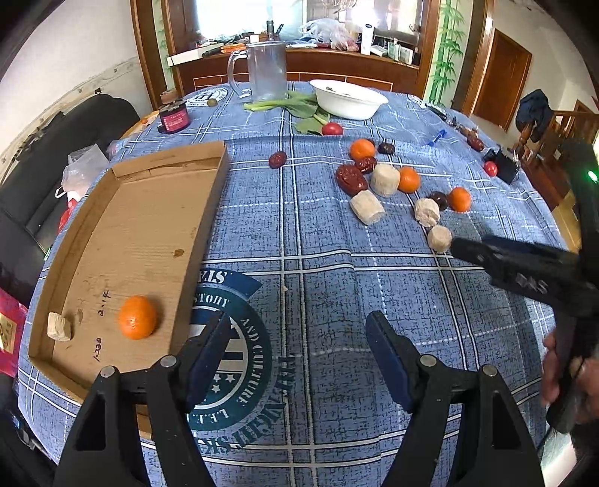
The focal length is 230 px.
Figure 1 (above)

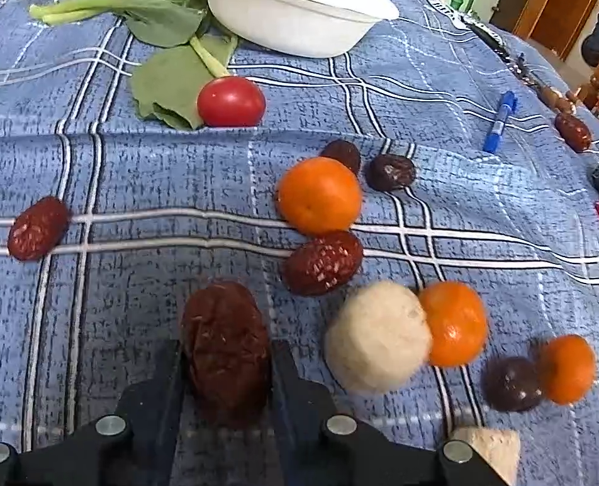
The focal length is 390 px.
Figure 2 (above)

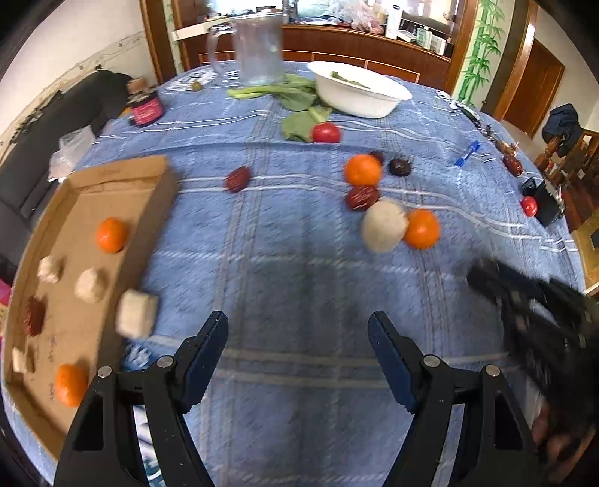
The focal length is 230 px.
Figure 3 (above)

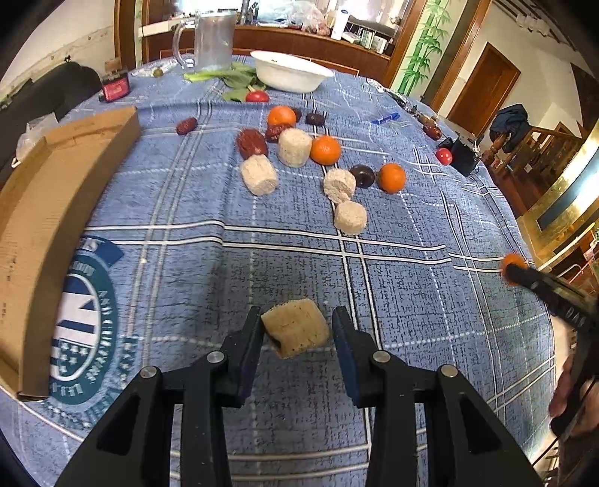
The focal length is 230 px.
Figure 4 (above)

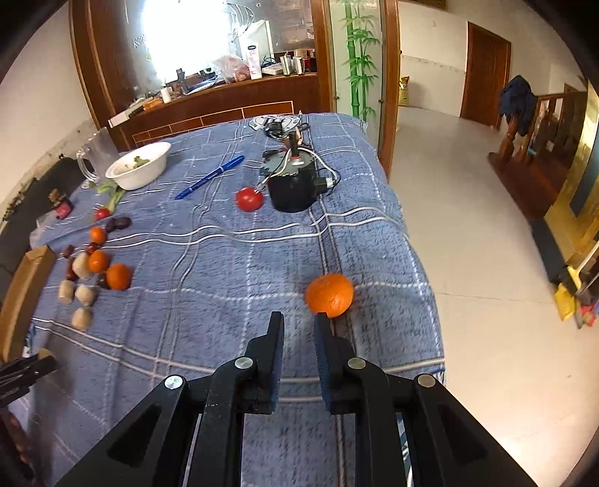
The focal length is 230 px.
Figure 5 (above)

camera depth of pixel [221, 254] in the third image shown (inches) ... 6.7
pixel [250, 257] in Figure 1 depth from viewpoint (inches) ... 8.1
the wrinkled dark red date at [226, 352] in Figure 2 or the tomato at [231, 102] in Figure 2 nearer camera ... wrinkled dark red date
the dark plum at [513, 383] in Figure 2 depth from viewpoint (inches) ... 5.3
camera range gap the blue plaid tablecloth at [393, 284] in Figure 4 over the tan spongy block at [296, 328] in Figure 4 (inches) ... 2.5
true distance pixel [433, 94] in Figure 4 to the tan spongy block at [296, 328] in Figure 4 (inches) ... 46.2
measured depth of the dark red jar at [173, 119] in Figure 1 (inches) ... 13.6
